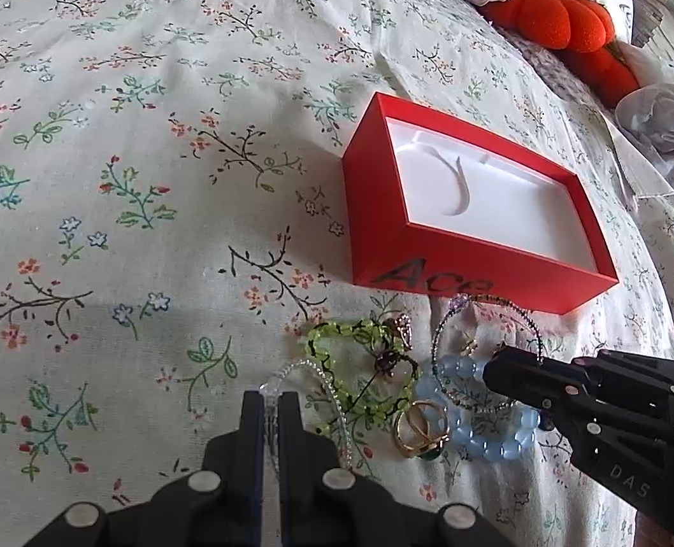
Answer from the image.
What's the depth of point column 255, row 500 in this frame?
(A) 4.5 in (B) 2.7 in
(B) 2.7 in
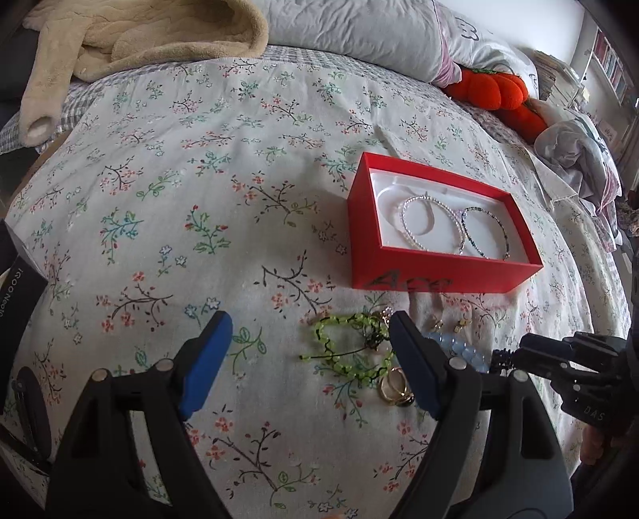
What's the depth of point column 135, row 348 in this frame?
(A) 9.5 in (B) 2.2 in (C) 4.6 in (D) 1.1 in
(C) 4.6 in
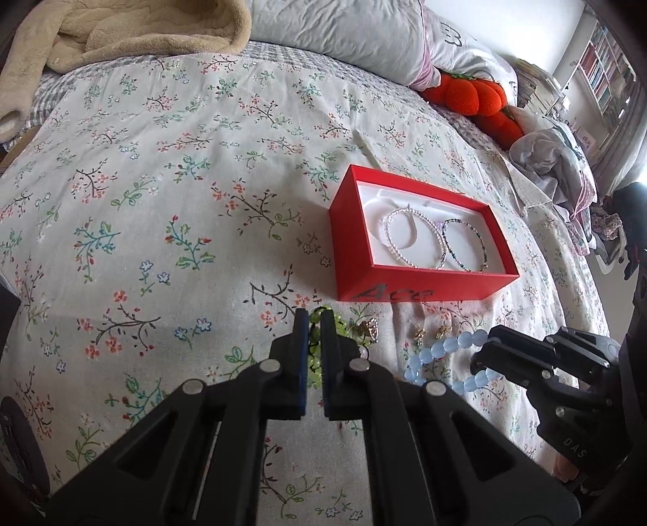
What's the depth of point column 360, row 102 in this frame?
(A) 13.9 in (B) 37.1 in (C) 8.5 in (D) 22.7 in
(A) 13.9 in
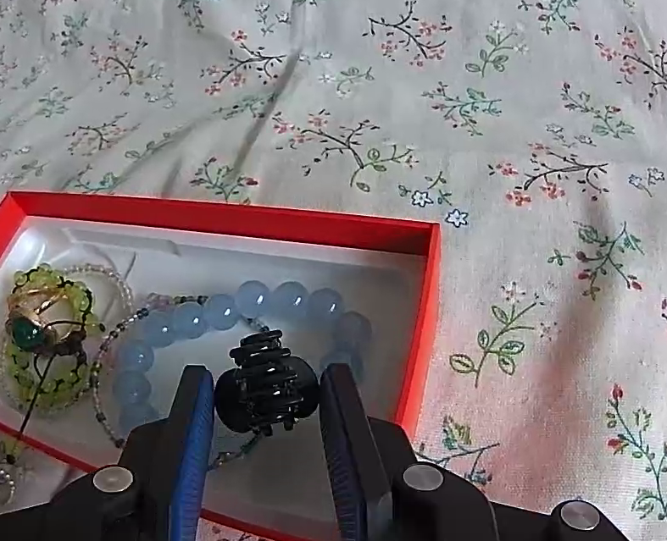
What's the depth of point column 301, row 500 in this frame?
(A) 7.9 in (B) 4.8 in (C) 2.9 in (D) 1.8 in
(B) 4.8 in
